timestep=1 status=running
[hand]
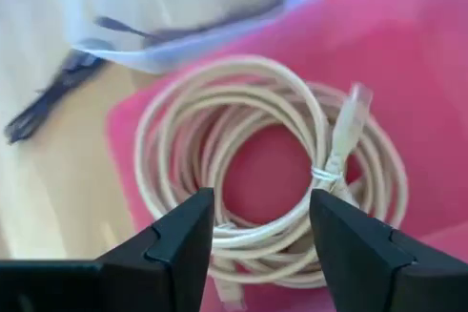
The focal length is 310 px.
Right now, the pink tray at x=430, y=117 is 188 mm from the gripper tips.
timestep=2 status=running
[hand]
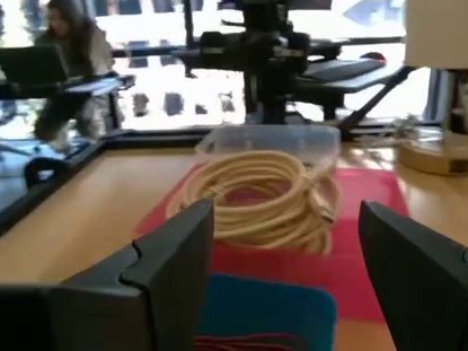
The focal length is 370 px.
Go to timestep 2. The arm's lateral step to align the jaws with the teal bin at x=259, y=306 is 4 mm left.
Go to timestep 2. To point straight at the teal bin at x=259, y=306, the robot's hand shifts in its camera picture down.
